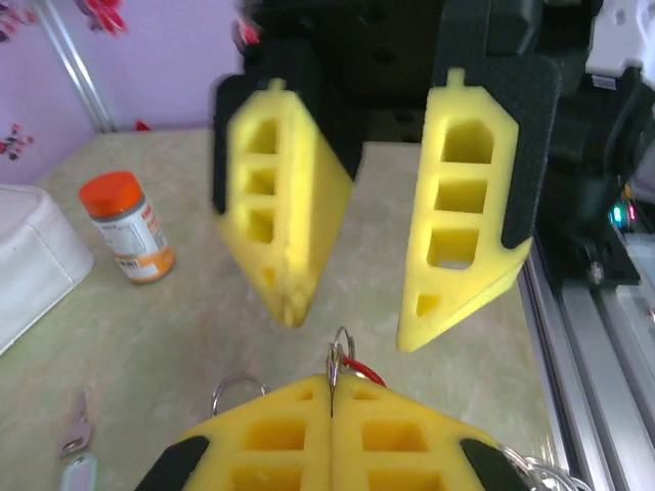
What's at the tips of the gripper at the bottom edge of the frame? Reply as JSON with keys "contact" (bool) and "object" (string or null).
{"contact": true, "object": "metal ring"}

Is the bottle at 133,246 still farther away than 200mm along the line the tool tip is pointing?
yes

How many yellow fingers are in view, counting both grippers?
Four

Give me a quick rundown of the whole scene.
A wrist camera looks over a mottled greenish-beige tabletop, with its own yellow fingers closed at the bottom and a second gripper with yellow fingers hanging open above. On the left are a small bottle with an orange cap, a white item at the frame edge and a key. Behind the table is a light purple backdrop with red floral designs, and metal rails run along the right.

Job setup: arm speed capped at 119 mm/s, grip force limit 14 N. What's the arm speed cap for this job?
119 mm/s

